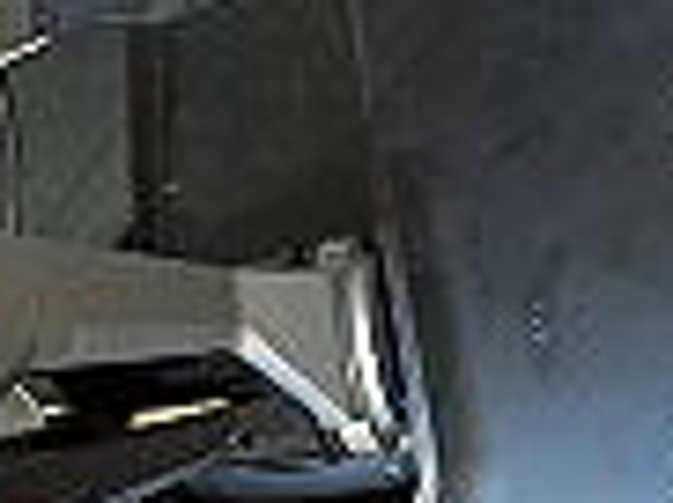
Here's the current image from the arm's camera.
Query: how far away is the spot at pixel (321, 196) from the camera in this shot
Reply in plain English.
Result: About 46.7 centimetres from the camera.
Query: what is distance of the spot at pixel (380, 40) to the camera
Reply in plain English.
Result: Maybe 45.2 centimetres.
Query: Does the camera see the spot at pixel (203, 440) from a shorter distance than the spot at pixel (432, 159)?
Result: yes
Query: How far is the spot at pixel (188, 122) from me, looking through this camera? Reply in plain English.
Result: About 52.5 centimetres.
